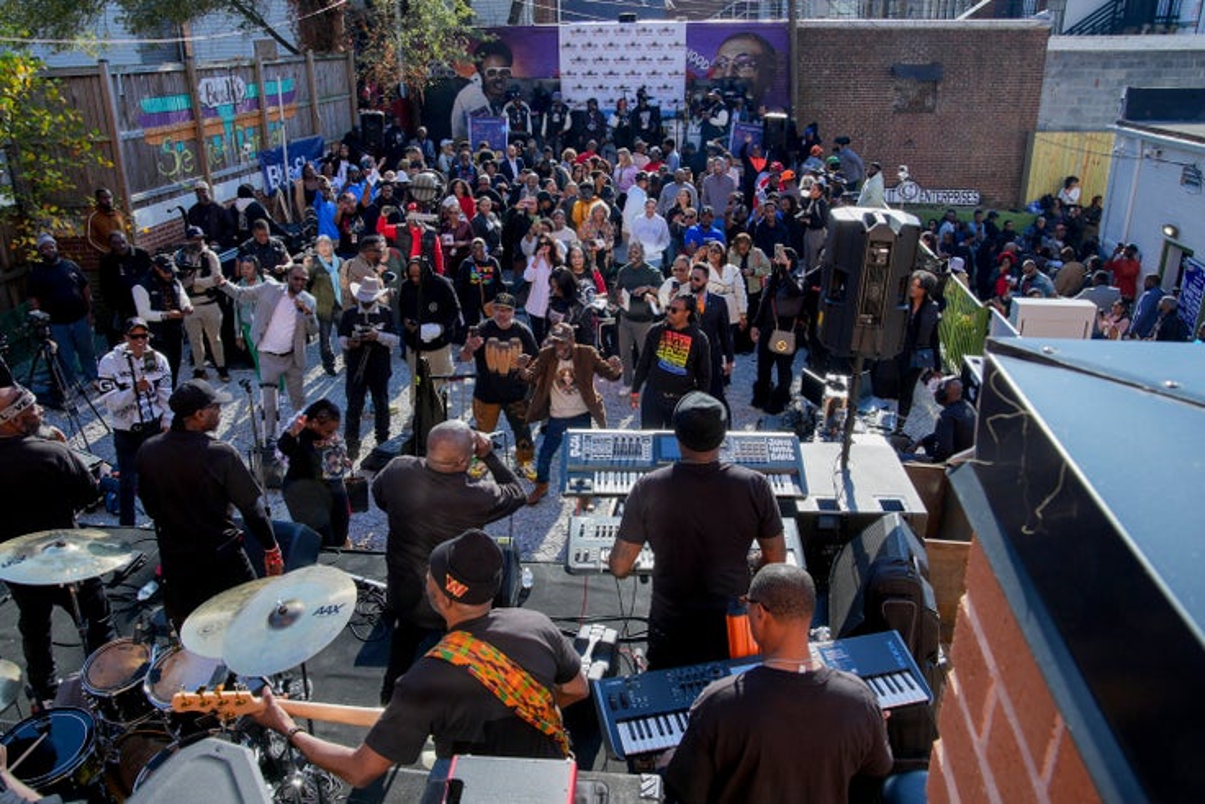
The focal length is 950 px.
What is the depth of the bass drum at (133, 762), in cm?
412.9
